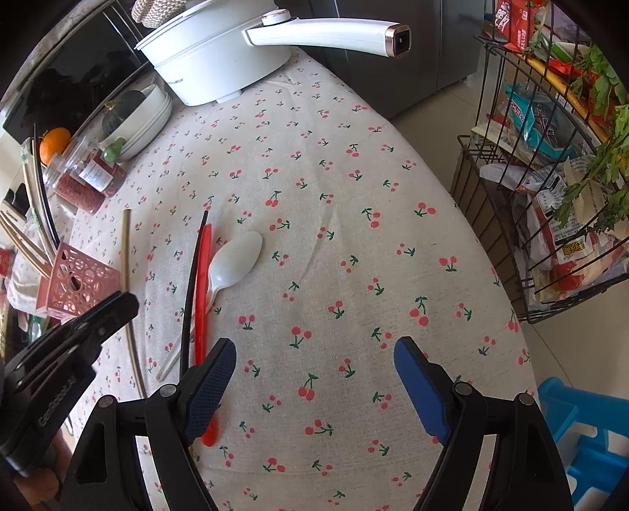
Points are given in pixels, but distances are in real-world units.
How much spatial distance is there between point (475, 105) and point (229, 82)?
2.761 feet

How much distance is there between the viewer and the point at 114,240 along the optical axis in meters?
0.25

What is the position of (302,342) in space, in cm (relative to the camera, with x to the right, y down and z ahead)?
(-0.9, 4.4, 15.8)

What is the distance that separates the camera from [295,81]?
26.6cm

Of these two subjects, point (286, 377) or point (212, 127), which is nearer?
point (286, 377)

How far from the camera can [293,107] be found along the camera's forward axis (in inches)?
9.60

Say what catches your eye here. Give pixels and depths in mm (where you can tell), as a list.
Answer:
- white spoon [234,261]: 178 mm
- black chopstick [192,283]: 188 mm
- red spoon [203,299]: 180 mm
- blue stool [582,440]

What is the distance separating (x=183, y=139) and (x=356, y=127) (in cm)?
25.4

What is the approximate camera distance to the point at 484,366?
0.398 ft

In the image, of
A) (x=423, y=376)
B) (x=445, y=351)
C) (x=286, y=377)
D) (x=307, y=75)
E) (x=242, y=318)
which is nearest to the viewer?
(x=423, y=376)

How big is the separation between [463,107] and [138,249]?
3.177 ft

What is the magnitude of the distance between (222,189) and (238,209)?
4.0cm

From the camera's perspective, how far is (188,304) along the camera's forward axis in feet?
0.60

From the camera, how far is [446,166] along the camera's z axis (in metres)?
0.51

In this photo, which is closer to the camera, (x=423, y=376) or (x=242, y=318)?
(x=423, y=376)

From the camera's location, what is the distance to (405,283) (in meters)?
0.15

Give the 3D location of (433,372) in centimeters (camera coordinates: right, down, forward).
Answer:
(4.6, 3.8, 8.2)

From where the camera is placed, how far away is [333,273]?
6.62 inches
